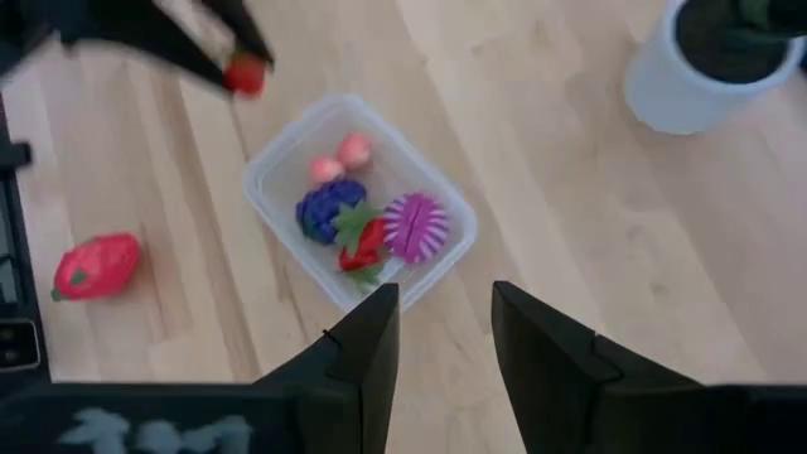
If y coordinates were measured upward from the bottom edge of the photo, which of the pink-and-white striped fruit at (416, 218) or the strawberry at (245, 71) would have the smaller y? the pink-and-white striped fruit
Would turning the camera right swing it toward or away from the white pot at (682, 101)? toward
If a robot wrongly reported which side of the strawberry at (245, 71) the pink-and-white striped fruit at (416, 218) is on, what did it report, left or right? left
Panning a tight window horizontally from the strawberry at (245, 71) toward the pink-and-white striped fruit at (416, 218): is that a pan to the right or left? right
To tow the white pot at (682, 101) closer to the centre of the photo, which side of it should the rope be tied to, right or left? left
